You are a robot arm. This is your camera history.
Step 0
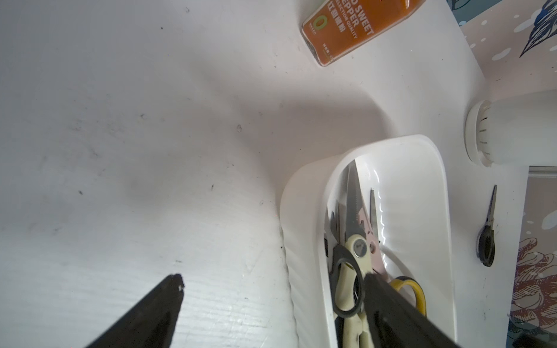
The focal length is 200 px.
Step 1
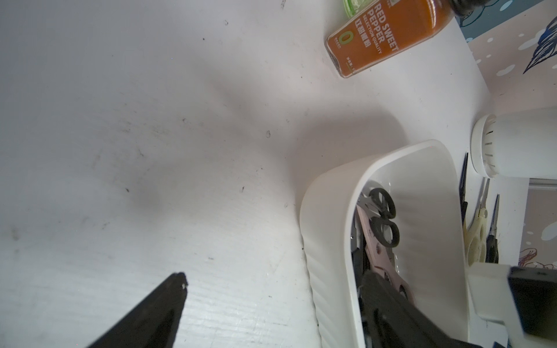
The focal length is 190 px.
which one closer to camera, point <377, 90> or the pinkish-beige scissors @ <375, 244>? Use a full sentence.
Out of point <377, 90> and the pinkish-beige scissors @ <375, 244>, closest to the camera is the pinkish-beige scissors @ <375, 244>.
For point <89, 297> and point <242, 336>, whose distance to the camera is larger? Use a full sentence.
Of point <89, 297> and point <242, 336>, the one farther from the camera is point <242, 336>.
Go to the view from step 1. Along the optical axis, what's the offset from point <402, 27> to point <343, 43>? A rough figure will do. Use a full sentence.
The depth of point <343, 43> exceeds that of point <402, 27> by 3 centimeters.
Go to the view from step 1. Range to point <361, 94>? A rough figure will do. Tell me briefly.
The camera is separated from point <361, 94> by 22 centimeters.
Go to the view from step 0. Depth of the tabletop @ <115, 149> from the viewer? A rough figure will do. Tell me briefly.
The tabletop @ <115, 149> appears at a camera distance of 12 centimeters.
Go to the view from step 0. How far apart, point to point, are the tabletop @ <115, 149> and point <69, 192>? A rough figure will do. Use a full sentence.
The straight-line distance between the tabletop @ <115, 149> and point <69, 192> is 3 centimeters.
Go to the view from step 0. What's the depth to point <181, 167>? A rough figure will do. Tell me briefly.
Point <181, 167> appears at a camera distance of 14 centimeters.
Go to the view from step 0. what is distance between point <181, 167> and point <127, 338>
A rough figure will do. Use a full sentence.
The segment joining point <181, 167> and point <127, 338> has a length of 9 centimeters.
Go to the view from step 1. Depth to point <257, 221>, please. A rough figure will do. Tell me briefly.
Measured from the camera, point <257, 221> is 16 centimeters away.
